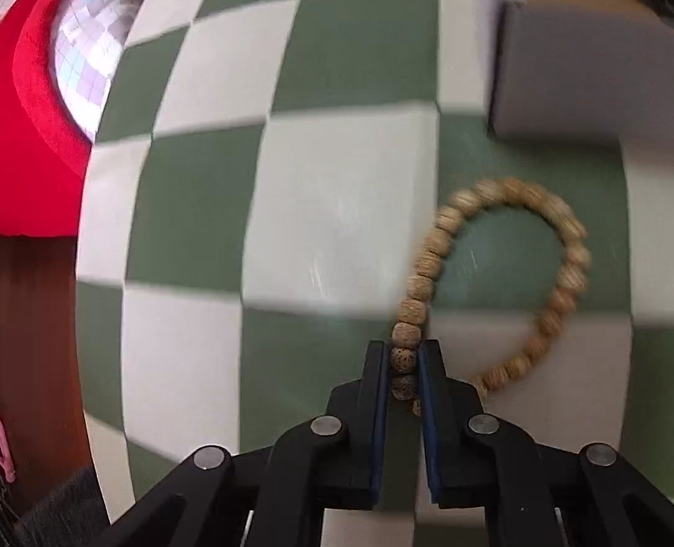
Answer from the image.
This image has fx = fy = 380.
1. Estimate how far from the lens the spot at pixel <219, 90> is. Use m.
About 0.173 meters.
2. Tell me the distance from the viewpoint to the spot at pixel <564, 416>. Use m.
About 0.113 meters.
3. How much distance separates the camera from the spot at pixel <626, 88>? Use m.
About 0.086 meters.
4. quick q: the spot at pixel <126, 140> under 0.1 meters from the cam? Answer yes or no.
No.
